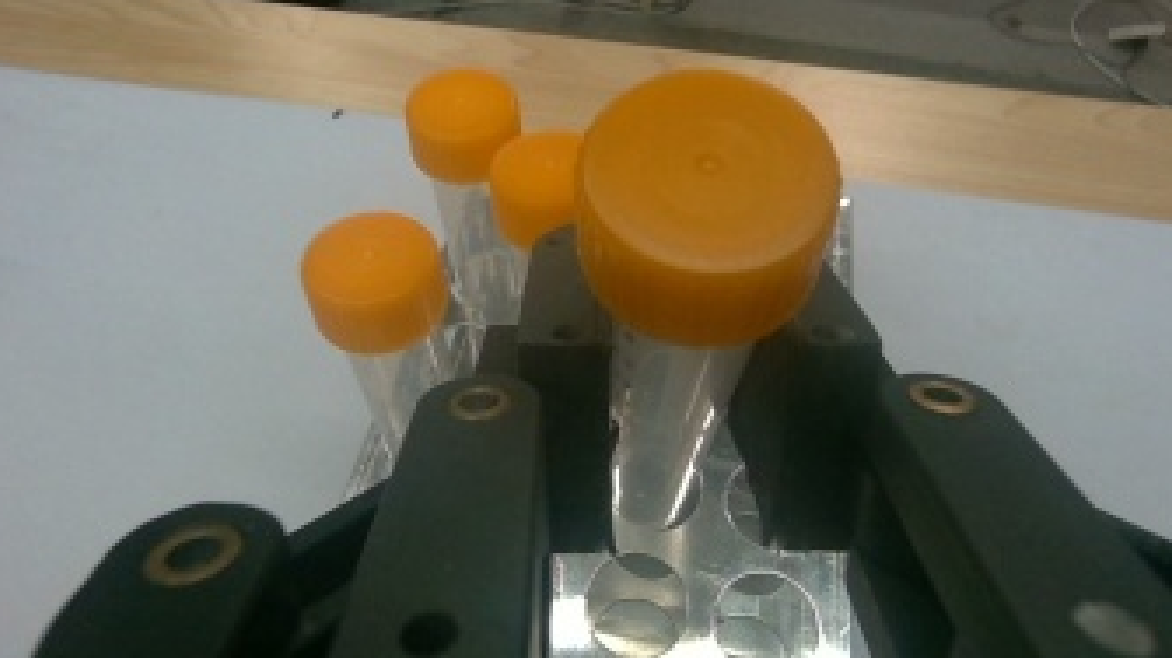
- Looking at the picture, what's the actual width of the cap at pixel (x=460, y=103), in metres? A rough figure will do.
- The estimated width of the cap at pixel (x=460, y=103) is 0.02 meters.
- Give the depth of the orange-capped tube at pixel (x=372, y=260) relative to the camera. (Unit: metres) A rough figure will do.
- In camera coordinates, the orange-capped tube at pixel (x=372, y=260) has a depth of 0.11 meters.
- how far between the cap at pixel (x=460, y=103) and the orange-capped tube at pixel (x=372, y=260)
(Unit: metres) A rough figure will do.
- The real-world distance between the cap at pixel (x=460, y=103) and the orange-capped tube at pixel (x=372, y=260) is approximately 0.04 meters.
